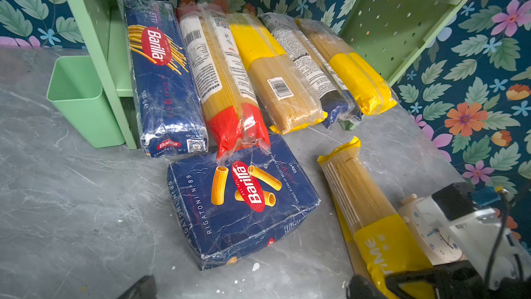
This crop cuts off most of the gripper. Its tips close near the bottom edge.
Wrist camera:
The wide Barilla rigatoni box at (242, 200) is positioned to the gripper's left.
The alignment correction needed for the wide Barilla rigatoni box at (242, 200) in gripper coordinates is 1.3 cm to the left and 7.2 cm down.
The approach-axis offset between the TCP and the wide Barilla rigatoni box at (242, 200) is 17.8 cm.
